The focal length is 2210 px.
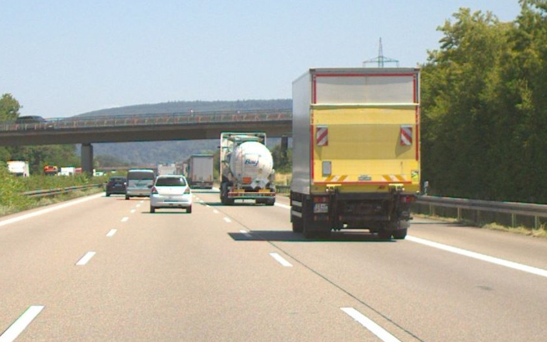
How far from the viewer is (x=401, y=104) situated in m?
50.0

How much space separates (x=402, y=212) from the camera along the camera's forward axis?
50850mm

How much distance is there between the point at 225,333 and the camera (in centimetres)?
2084

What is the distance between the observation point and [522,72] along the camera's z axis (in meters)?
80.3

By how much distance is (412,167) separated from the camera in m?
50.0

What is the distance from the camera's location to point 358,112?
50.0 m

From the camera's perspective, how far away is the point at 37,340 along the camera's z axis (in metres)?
19.7
